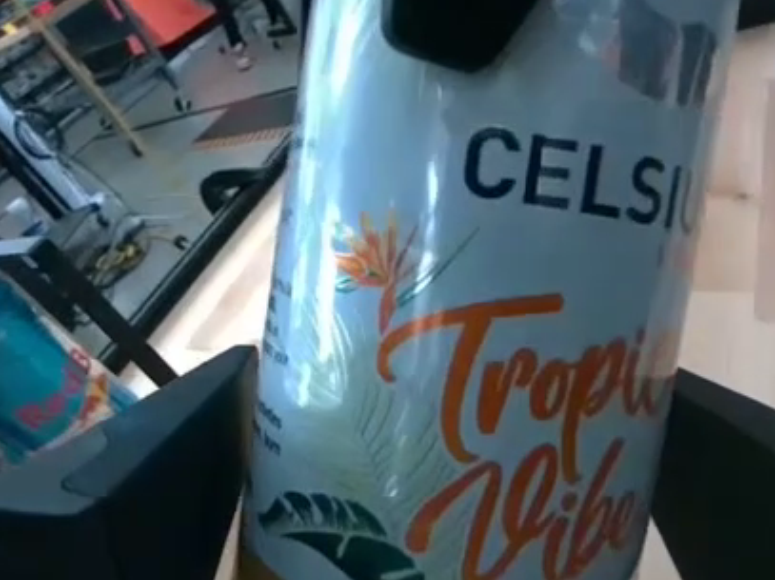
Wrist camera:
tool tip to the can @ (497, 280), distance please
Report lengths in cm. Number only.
4.9
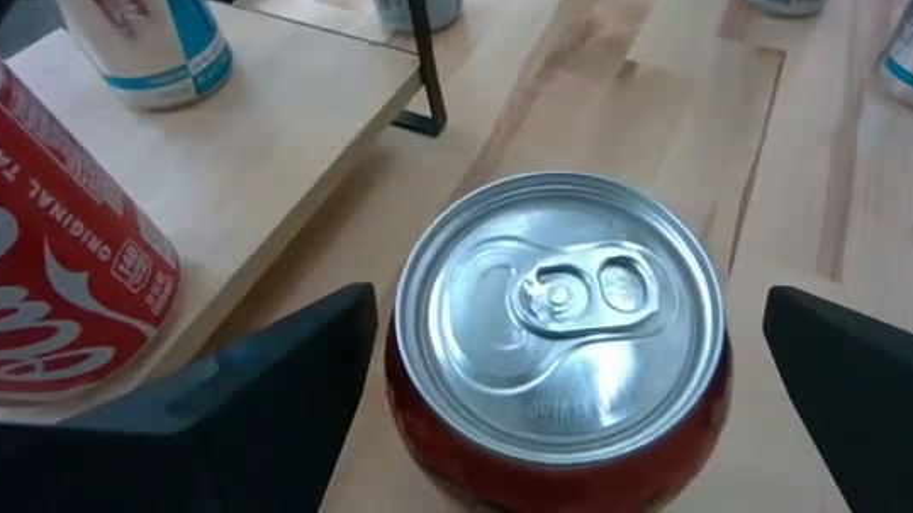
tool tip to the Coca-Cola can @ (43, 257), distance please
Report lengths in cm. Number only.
12.5
